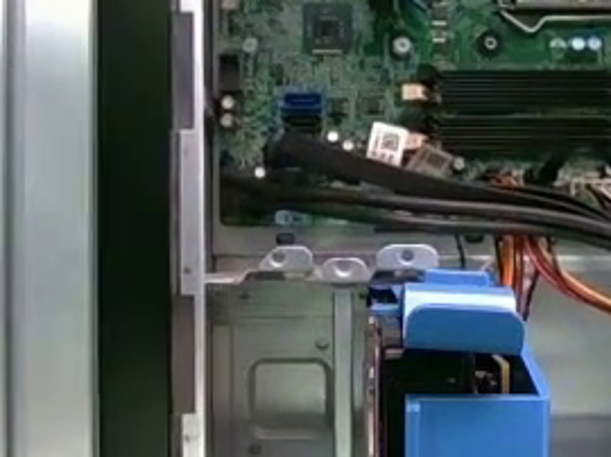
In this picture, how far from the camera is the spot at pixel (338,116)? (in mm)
About 390 millimetres from the camera.
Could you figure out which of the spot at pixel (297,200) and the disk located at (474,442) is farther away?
My answer is the spot at pixel (297,200).
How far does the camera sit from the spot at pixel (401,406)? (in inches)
That's 5.0 inches.
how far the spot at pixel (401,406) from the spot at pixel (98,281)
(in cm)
Somewhere around 13.0 centimetres.
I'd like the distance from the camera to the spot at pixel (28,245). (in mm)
The camera is 417 millimetres from the spot at pixel (28,245).
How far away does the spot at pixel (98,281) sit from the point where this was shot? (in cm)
Its depth is about 23.8 centimetres.
